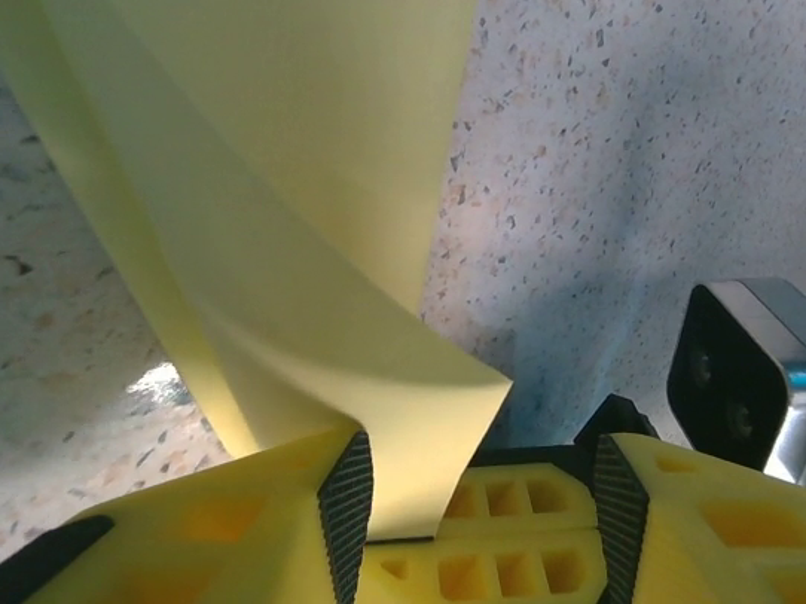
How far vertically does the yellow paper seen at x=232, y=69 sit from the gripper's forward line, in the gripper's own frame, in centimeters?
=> 5.8 cm up
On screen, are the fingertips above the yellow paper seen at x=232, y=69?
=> no
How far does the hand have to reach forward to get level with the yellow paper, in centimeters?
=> 1.9 cm
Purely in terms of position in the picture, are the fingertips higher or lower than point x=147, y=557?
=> higher
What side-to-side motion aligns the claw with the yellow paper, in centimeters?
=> 3.7 cm left
